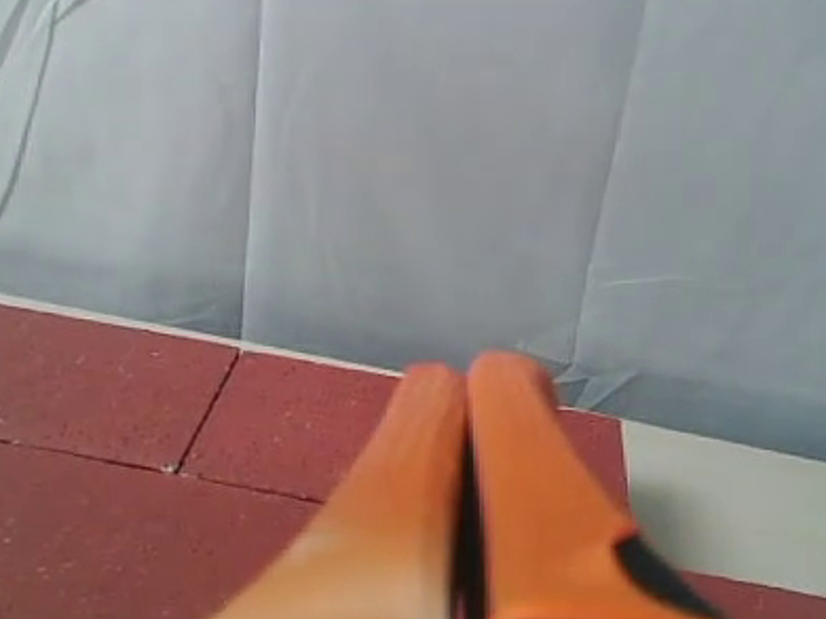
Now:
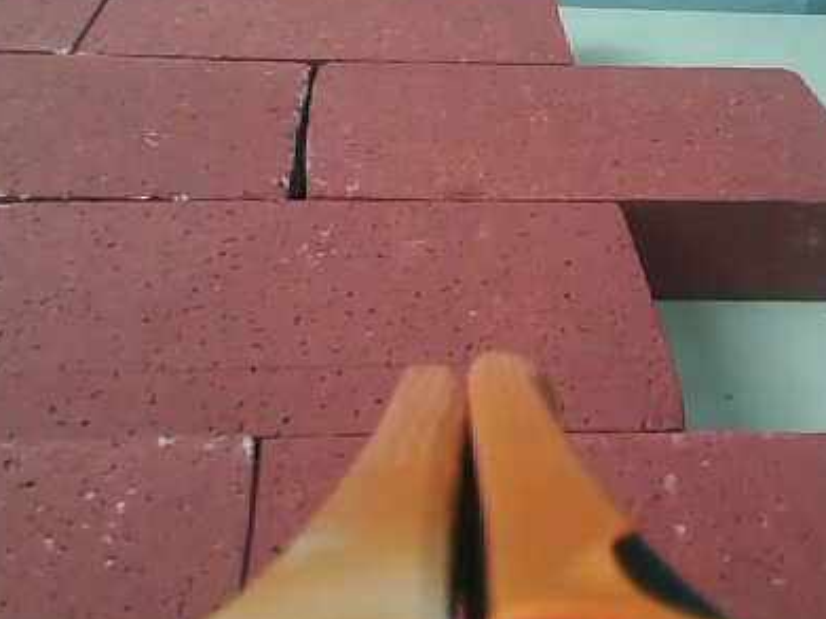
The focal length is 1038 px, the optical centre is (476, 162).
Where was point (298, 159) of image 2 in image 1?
out of view
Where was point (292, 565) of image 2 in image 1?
on the gripper
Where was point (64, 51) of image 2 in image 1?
[170, 469]
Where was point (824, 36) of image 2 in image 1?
out of view
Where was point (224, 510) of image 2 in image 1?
out of view
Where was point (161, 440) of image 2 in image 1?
out of view
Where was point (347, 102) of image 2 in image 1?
hidden
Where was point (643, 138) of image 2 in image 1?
out of view
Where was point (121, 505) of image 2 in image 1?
out of view
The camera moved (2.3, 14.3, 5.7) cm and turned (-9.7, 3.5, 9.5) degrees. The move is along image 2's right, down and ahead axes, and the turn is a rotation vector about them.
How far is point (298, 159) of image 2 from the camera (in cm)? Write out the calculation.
In image 1: out of view, so can't triangulate
Depth ≈ 42.4 cm
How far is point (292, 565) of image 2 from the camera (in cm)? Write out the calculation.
In image 1: it moves with the camera, so can't triangulate
Depth ≈ 7.5 cm
